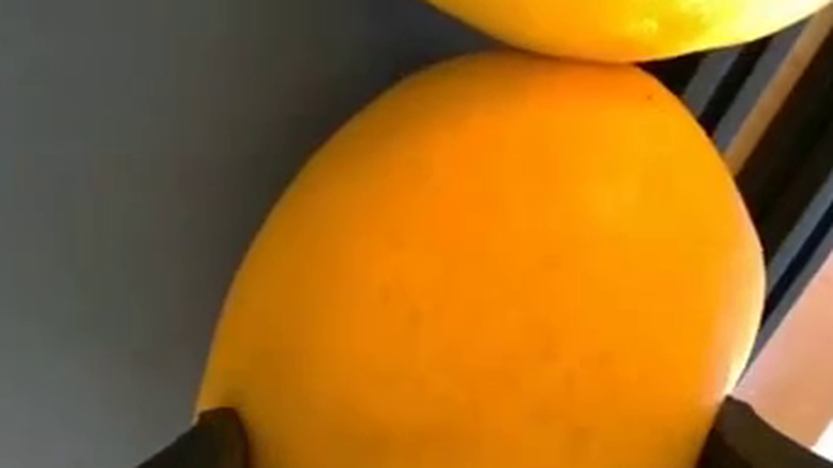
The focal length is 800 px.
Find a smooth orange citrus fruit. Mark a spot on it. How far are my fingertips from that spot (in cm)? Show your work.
Where the fingertips would meet: at (440, 452), depth ~ 10.9 cm
Smooth orange citrus fruit: at (493, 305), depth ~ 8.9 cm
Forward = object depth - fingertip depth = 8.9 - 10.9 = -2.0 cm
Right of the fingertips ~ 0.4 cm
Down from the fingertips ~ -2.0 cm
Distance = sqrt(forward**2 + right**2 + down**2) = sqrt((-2.0)**2 + 0.4**2 + (-2.0)**2) = 2.9 cm
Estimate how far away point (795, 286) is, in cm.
18.9
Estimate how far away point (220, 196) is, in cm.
12.6
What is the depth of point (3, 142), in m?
0.11
